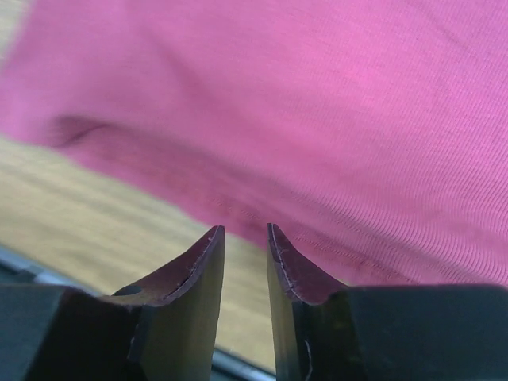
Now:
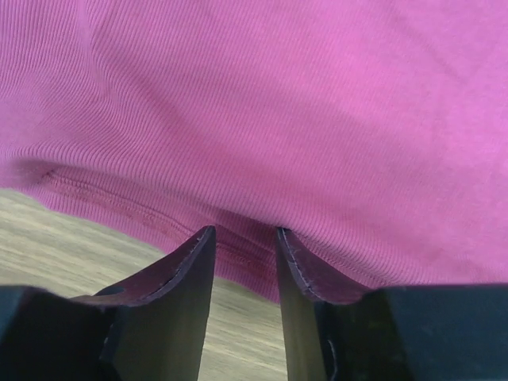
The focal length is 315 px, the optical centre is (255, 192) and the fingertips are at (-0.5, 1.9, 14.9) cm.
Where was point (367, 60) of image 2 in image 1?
[371, 28]
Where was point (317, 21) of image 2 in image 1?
out of view
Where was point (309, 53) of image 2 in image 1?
[316, 22]
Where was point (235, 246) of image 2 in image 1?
[244, 203]
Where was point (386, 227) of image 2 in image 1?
[386, 187]
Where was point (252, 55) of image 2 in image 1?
[264, 25]
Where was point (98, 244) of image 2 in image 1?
[123, 202]
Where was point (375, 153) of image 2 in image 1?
[378, 117]
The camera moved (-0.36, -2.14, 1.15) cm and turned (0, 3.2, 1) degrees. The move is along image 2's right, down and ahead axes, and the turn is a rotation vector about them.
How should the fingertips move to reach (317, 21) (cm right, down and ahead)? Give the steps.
In image 1: out of view, so can't triangulate
Depth ≈ 13.6 cm
Right of the camera = (x - centre x) * depth / focal length = (317 - 255) * 13.6 / 315 = 2.7 cm
Down from the camera = (y - centre y) * depth / focal length = (21 - 192) * 13.6 / 315 = -7.4 cm
Offset = (right, down, depth) - fingertips = (2.7, -7.4, 13.6) - (-0.5, 1.9, 14.9) = (3.2, -9.3, -1.3) cm
Between the fingers? no
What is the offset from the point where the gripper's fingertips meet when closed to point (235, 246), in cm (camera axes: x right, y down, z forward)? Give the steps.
In image 1: (244, 203)
Lens distortion: small
Without the rotation = (244, 203) rotated by (0, -3.2, -1) degrees = (227, 203)
Shift in y = 203 - 246 = -43 px
Pixels from centre = 203 - 192 = 11 px
Depth = (focal length * move down - pixels from centre * move ahead) / shift = (315 * (-2.14) - 11 * 1.15) / (-43) = (-674.1 - 12.65) / (-43) = -686.75 / (-43) = 16.0 cm
Right of the camera = (x - centre x) * depth / focal length = (235 - 255) * 16.0 / 315 = -1.0 cm
Down from the camera = (y - centre y) * depth / focal length = (246 - 192) * 16.0 / 315 = 2.7 cm
Offset = (right, down, depth) - fingertips = (-1.0, 2.7, 16.0) - (-0.5, 1.9, 14.9) = (-0.5, 0.8, 1.1) cm
Between the fingers? maybe
